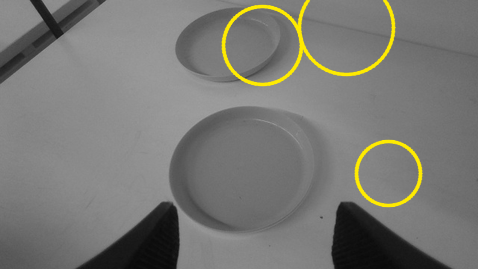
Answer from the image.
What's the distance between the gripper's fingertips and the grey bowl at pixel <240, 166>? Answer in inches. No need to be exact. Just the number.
13
